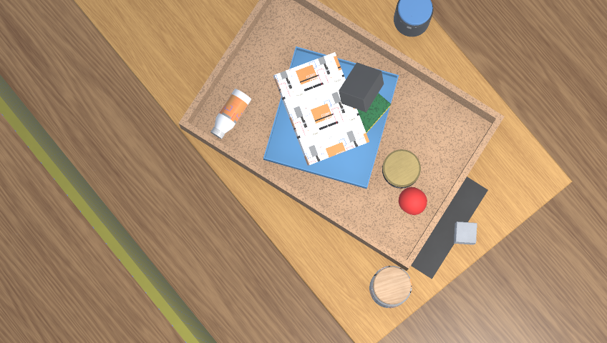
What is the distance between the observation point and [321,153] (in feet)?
11.55

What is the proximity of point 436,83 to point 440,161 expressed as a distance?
0.18 metres

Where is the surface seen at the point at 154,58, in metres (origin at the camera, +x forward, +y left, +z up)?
(3.627, 0.339, 0.256)

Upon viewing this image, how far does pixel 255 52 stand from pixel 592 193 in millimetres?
1230

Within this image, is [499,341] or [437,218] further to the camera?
[499,341]

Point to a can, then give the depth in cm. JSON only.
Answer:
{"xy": [401, 168], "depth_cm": 355.8}

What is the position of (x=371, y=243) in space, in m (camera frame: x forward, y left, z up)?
(3.499, -0.148, -0.157)

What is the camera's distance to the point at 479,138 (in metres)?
3.60

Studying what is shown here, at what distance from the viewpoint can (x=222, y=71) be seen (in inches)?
141.16

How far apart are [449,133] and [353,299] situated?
16.94 inches

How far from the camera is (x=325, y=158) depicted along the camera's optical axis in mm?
3521

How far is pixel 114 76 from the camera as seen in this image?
4432mm

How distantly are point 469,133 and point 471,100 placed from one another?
95mm

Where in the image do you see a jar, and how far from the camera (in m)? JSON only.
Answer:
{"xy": [413, 16], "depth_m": 3.520}

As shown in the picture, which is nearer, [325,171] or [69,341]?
[325,171]

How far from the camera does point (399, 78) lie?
142.55 inches

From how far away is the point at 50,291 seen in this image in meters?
4.35

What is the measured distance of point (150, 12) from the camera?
11.946 feet
